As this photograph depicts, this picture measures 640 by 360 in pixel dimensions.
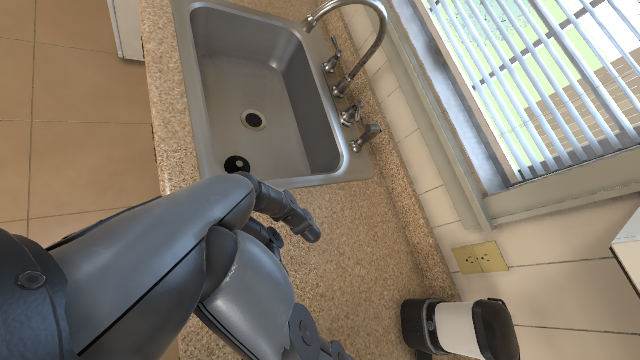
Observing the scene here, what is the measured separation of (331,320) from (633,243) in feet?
1.62

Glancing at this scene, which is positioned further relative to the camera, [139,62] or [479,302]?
[139,62]

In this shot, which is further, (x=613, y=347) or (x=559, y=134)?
(x=559, y=134)

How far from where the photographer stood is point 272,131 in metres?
0.89

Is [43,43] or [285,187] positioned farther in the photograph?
[43,43]

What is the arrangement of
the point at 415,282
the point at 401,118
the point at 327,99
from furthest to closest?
the point at 327,99 > the point at 401,118 > the point at 415,282

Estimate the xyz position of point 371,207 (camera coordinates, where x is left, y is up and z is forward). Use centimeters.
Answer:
(-15.5, -8.3, 74.6)

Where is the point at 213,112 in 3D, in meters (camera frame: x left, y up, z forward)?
(0.344, 0.218, 0.801)

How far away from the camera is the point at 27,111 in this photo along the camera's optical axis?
1165 mm

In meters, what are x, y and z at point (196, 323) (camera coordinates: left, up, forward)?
(0.218, -0.253, 0.437)

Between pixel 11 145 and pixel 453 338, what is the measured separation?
180.4 cm

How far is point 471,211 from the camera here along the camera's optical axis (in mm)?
612

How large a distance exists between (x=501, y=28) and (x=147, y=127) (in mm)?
1621

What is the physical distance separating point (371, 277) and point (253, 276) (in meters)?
0.63

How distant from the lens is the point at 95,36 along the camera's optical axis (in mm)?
1451

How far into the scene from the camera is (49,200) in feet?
3.56

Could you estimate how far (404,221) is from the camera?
2.541 ft

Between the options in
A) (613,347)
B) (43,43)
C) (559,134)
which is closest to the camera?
(613,347)

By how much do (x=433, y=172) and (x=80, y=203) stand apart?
4.867ft

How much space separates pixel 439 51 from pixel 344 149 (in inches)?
16.18

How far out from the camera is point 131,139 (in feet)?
4.38

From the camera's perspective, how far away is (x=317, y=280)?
0.58m

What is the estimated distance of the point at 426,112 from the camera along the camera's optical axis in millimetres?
686
